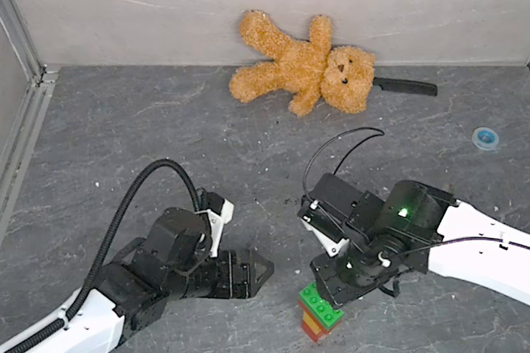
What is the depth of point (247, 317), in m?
0.871
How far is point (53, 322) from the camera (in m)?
0.522
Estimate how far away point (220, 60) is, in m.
1.248
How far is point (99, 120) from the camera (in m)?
1.140
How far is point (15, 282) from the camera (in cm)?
90.9
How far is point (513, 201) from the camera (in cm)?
101.7
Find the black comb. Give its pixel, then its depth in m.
(427, 88), 1.199 m
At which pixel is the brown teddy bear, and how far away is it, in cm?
(314, 73), 113.6 cm
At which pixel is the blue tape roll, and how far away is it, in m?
(484, 138), 1.101 m
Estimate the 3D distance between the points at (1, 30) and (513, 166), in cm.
110.8
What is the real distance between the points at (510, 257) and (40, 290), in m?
0.763
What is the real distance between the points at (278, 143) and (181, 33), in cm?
33.6
